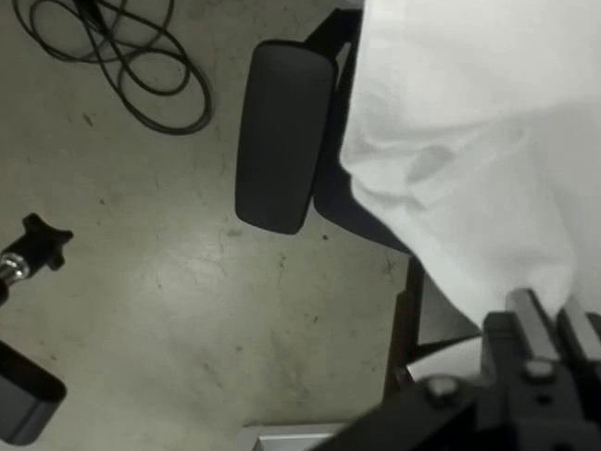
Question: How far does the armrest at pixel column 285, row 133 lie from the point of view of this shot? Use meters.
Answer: 0.82 metres

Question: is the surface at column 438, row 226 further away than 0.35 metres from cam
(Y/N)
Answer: N

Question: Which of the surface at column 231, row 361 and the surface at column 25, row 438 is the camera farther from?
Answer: the surface at column 231, row 361

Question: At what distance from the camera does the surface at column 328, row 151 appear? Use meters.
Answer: 1.04 metres

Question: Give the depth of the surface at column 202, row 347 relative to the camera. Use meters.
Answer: 2.05 metres

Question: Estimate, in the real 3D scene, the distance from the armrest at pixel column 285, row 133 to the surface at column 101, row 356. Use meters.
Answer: 1.57 metres

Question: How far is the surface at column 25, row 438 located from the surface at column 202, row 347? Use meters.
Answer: 1.66 metres

